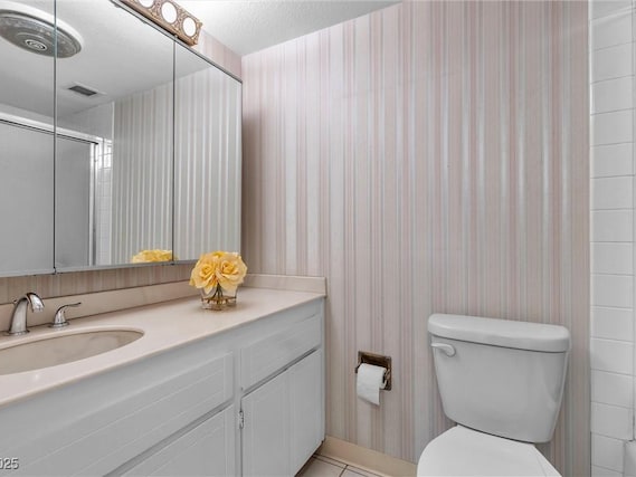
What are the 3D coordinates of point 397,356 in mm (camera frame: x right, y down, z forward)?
(371, 556, 1554)

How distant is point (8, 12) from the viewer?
3.14ft

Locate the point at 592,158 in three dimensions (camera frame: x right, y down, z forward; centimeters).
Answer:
(101, -30, 123)

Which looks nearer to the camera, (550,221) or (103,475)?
(103,475)

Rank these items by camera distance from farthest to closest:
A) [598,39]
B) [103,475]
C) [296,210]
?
[296,210], [598,39], [103,475]

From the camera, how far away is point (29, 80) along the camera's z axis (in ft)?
3.30

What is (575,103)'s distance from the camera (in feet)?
4.11

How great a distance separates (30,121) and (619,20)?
2.01 metres

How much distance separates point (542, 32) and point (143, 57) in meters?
1.60

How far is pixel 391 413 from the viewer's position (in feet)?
5.12

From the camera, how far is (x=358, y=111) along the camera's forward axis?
165 centimetres

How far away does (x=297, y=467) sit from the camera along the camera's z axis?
143cm

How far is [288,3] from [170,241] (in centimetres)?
124

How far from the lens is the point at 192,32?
60.5 inches

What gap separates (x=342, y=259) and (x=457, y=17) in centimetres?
120

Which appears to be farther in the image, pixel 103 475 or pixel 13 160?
pixel 13 160

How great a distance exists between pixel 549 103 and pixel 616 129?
0.24 m

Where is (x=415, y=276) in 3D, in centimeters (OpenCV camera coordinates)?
(45, 17, 152)

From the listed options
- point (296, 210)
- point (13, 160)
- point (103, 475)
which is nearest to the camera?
point (103, 475)

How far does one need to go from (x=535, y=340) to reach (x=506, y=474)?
0.43 meters

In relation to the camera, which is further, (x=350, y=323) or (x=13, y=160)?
(x=350, y=323)

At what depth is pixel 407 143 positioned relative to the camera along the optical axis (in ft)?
5.04

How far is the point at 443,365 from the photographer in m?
1.30
